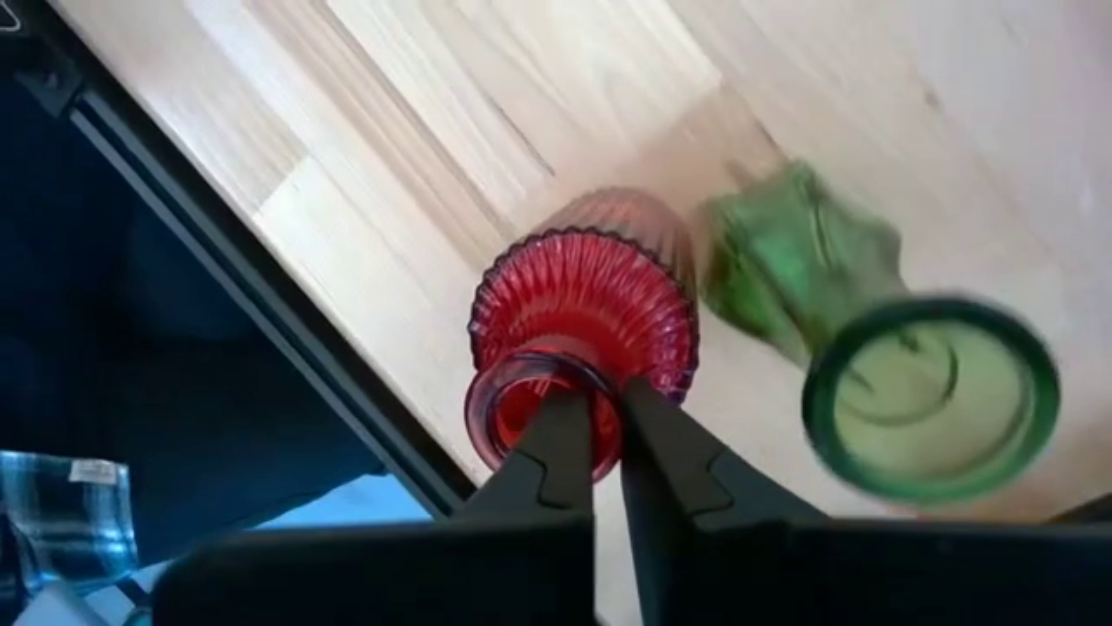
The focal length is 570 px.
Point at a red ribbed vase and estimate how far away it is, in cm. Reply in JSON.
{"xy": [582, 339], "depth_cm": 11.7}
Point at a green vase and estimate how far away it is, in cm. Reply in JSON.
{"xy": [886, 348], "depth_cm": 9.0}
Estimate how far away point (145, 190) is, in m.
0.256
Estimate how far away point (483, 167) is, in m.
0.224
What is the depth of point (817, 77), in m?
0.190
